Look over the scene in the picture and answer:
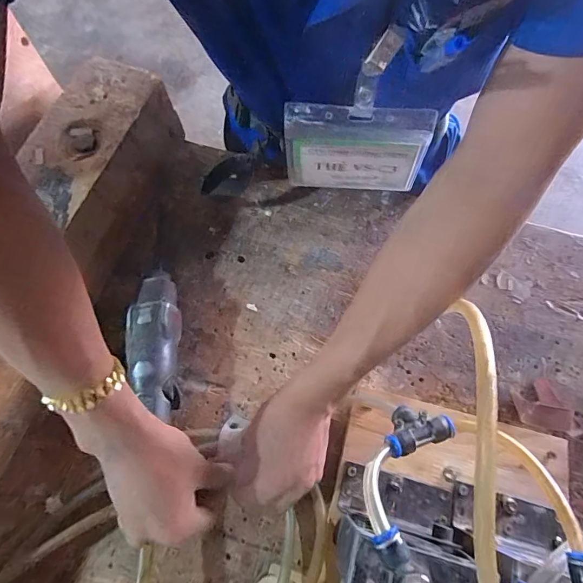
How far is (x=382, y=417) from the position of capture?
1.289ft

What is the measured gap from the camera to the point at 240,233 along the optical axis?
50.2 cm

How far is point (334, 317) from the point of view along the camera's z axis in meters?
0.453

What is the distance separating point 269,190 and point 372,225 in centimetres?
14.5

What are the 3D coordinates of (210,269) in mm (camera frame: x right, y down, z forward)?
(-100, -28, 484)

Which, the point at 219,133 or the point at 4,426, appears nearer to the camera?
the point at 4,426

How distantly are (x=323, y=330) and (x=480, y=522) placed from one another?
263 mm

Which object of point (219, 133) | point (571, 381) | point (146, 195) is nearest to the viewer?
point (571, 381)

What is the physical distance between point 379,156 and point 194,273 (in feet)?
0.911

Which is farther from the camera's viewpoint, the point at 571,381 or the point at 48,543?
the point at 571,381

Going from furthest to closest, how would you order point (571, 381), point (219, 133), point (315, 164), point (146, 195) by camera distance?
point (219, 133)
point (146, 195)
point (571, 381)
point (315, 164)

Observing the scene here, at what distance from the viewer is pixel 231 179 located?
474 millimetres

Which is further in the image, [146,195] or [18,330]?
[146,195]

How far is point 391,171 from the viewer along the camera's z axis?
11.92 inches

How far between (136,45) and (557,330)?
2055 millimetres

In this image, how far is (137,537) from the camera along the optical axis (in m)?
0.296

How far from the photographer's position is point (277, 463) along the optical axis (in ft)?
1.091

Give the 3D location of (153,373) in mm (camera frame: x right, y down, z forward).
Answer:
(-135, 79, 392)

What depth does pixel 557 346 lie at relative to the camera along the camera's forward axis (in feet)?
1.425

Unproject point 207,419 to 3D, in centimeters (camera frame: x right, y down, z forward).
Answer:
(-8.7, 13.2, 41.4)

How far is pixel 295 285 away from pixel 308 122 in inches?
9.12

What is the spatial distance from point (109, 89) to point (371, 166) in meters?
0.351

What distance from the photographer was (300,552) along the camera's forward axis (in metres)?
0.367
